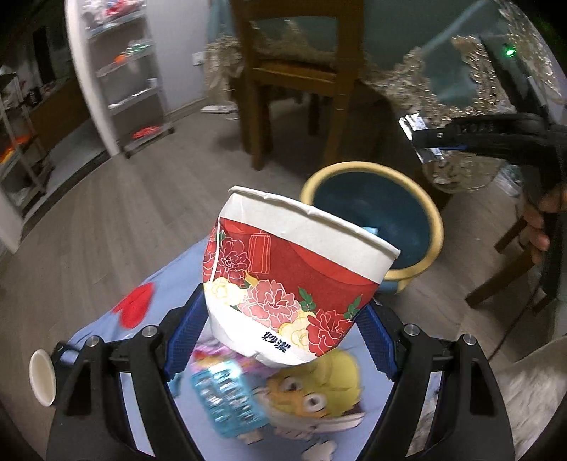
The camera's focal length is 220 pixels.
How far back from the lens is the point at (200, 54)? No need to be exact.
approximately 99 cm
How far back from the lens is the point at (352, 239)? No need to be exact.
approximately 9 cm
How far back from the lens is the point at (411, 196)? No need to be exact.
approximately 38 cm
How far back from the lens is the point at (185, 353)? No need to be exact.
approximately 7 cm
How far back from the lens is the point at (198, 379)? No need to be exact.
approximately 21 cm
How far back from the lens is the point at (255, 318)? No need to be exact.
approximately 9 cm
